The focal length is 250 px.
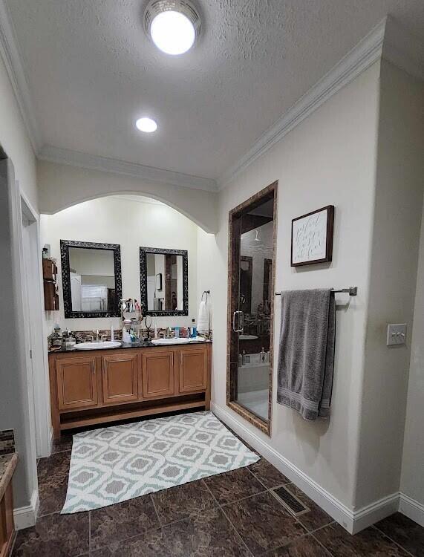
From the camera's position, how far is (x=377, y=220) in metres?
1.41

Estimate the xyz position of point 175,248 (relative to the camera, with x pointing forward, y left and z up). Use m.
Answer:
(3.64, 0.52, 0.43)

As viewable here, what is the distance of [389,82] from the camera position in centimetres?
139

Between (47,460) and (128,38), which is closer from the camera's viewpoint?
(128,38)

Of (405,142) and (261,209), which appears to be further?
(261,209)

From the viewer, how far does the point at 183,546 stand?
4.67 feet

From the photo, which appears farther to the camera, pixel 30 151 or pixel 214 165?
pixel 214 165

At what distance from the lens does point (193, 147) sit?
91.2 inches

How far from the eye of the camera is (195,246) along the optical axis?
375 cm

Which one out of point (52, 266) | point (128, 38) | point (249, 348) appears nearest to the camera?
point (128, 38)

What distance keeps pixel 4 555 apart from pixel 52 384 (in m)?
1.40

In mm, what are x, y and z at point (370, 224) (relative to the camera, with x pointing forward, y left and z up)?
(1405, -872, 297)

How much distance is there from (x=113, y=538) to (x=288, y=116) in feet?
9.69

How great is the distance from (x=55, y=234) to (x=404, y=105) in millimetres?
3369

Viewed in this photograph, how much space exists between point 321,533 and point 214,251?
2553 millimetres

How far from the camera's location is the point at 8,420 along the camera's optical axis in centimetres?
146

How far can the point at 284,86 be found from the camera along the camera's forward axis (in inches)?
64.4

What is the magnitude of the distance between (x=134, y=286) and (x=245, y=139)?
7.29 ft

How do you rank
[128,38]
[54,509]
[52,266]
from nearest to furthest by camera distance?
1. [128,38]
2. [54,509]
3. [52,266]

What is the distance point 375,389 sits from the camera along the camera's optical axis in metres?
1.48

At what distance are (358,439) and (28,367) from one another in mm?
2146

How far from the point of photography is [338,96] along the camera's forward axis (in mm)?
1584

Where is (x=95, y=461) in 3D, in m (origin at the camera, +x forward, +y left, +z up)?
(2.13, 0.98, -1.53)
